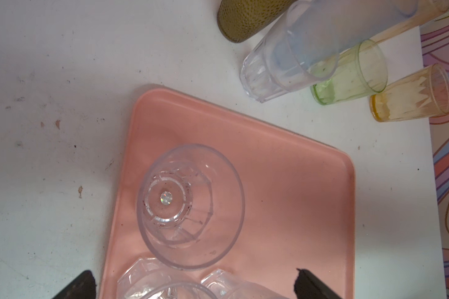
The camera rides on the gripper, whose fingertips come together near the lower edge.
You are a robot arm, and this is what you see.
Compared with the jaws, is the dimpled olive-brown tumbler on the left or the right?
right
Where's the pink tray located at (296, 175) relative to the claw, left or right?
right
if the hand moves 50 cm straight ahead, does it still fall short of the pink tray
Answer yes or no.
no
how far till the fingertips are even with the dimpled olive-brown tumbler
In cm, please.
21.5 cm
Is moving up or moving down in the wrist cam view what aims the gripper at the dimpled olive-brown tumbler?
up
